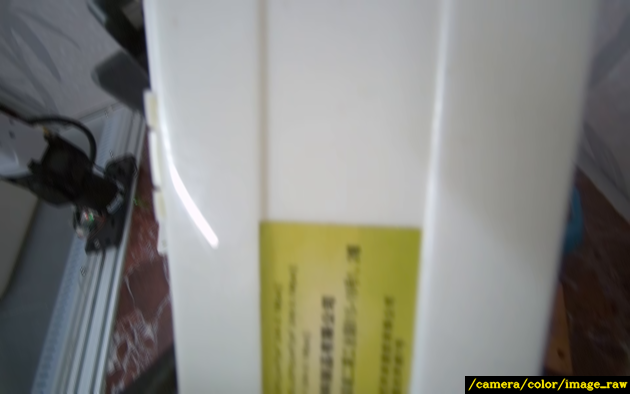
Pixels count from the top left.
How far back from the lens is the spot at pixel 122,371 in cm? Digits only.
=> 32.5
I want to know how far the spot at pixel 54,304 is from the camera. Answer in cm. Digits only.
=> 39.7
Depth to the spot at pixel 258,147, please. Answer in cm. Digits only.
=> 5.1
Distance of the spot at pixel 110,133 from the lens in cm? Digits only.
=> 56.2
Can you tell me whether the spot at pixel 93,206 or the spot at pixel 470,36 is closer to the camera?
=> spot at pixel 470,36
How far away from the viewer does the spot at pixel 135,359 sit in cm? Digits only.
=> 32.7
